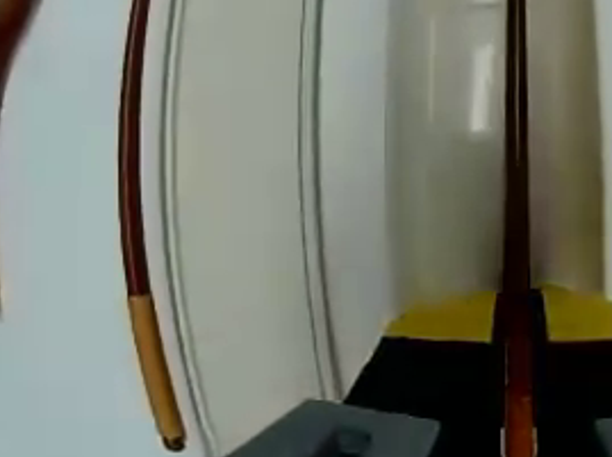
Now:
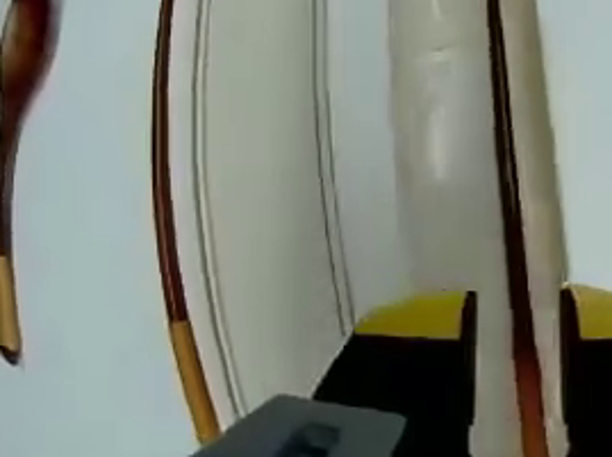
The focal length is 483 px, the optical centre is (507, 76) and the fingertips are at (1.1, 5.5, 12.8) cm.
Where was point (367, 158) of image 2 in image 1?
[357, 97]
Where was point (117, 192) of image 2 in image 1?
[87, 143]
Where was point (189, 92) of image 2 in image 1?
[167, 27]
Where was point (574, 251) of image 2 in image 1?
[611, 237]
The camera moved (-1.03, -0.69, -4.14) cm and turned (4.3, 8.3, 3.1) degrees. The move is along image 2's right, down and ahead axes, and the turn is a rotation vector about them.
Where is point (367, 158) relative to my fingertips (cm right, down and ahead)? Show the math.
Same point in image 1: (357, 97)
Lens distortion: small
Corrected for the turn = (357, 97) rotated by (-4.3, -8.3, -3.1) degrees = (277, 146)
Disparity in x = 277 - 367 = -90 px
Pixels from centre = 277 - 507 = -230 px
Depth = (focal length * move right - pixels from centre * move ahead) / disparity = (483 * (-1.03) - (-230) * (-4.14)) / (-90) = (-497.49 - 952.2) / (-90) = -1449.69 / (-90) = 16.1 cm
Right of the camera: about -4.9 cm
Down from the camera: about 2.8 cm
Offset = (right, down, depth) - fingertips = (-4.9, 2.8, 16.1) - (1.1, 5.5, 12.8) = (-6.0, -2.7, 3.3) cm
Would closing now pinch that exact spot? no
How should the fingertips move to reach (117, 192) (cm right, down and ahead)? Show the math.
Same point in image 1: (87, 143)
Lens distortion: too large to triangulate
Estimated depth: about 14.0 cm
Right of the camera: about -15.4 cm
Down from the camera: about 4.6 cm
Offset = (right, down, depth) - fingertips = (-15.4, 4.6, 14.0) - (1.1, 5.5, 12.8) = (-16.5, -0.9, 1.2) cm
Would closing now pinch that exact spot? no
